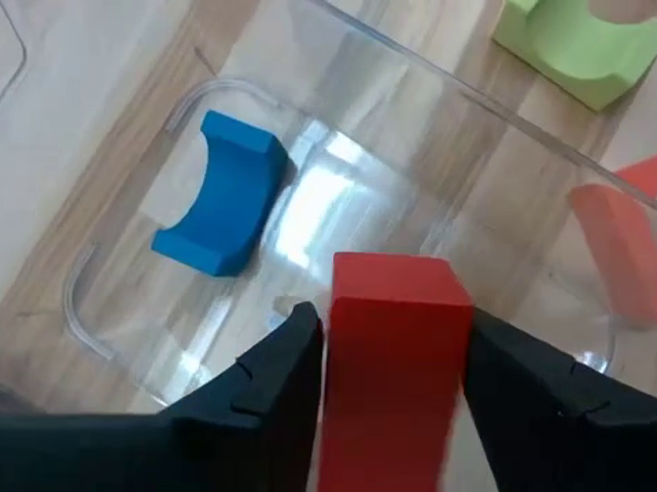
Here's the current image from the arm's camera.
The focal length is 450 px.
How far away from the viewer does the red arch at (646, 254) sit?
Around 16.4 centimeters
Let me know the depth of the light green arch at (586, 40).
Around 18.6 centimeters
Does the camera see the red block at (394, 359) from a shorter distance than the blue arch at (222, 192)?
Yes
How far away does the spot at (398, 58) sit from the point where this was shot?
Around 20.8 centimeters
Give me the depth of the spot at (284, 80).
Around 21.2 centimeters
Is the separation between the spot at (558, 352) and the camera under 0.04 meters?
No
